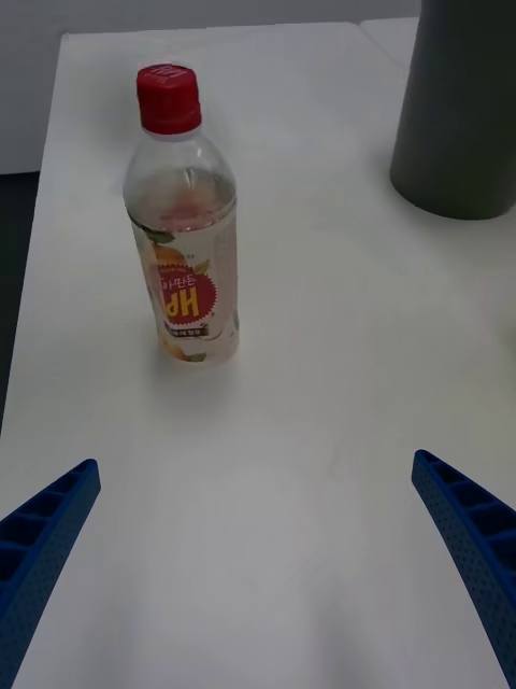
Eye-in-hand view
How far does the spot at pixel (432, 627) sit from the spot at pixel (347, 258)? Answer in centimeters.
approximately 32 centimeters
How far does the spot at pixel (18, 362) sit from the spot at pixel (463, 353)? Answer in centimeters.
approximately 37 centimeters
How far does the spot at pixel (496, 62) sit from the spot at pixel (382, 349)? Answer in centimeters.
approximately 26 centimeters
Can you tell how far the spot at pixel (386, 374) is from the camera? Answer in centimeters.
approximately 35 centimeters
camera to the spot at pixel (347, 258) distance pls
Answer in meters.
approximately 0.43 meters
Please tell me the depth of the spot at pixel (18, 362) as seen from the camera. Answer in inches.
approximately 13 inches
